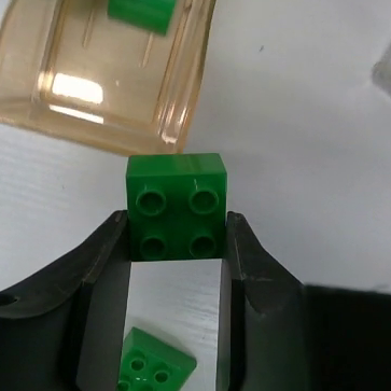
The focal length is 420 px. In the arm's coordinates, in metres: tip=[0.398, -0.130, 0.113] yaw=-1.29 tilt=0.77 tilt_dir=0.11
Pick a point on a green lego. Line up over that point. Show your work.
Green lego: pixel (156, 366)
Going straight down, the gripper lands at: (165, 225)
Error right in the image ≈ 0.003 m
Error up in the image ≈ -0.101 m
Image right, in the arm's axes = (cos(yaw), sin(yaw)) = (cos(-1.29), sin(-1.29)) = (0.277, -0.961)
Image up, in the arm's axes = (-sin(yaw), cos(yaw)) = (0.961, 0.277)
Move = error right × image right + error up × image up = 0.003 × (0.277, -0.961) + (-0.101) × (0.961, 0.277) = (-0.096, -0.031) m
Target = tip + move = (0.398, -0.130) + (-0.096, -0.031) = (0.302, -0.161) m
Length of the move = √((-0.096)² + (-0.031)²) = 0.101 m
Lined up before the move (within 0.02 m)? 0.101 ≥ 0.02, so no
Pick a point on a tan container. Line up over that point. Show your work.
Tan container: pixel (97, 132)
Going straight down, the gripper lands at: (165, 225)
Error right in the image ≈ -0.028 m
Error up in the image ≈ 0.031 m
Image right, in the arm's axes = (cos(yaw), sin(yaw)) = (cos(-1.29), sin(-1.29)) = (0.277, -0.961)
Image up, in the arm's axes = (-sin(yaw), cos(yaw)) = (0.961, 0.277)
Move = error right × image right + error up × image up = -0.028 × (0.277, -0.961) + 0.031 × (0.961, 0.277) = (0.022, 0.035) m
Target = tip + move = (0.398, -0.130) + (0.022, 0.035) = (0.420, -0.095) m
Length of the move = √(0.022² + 0.035²) = 0.041 m
Lined up before the move (within 0.02 m)? 0.041 ≥ 0.02, so no
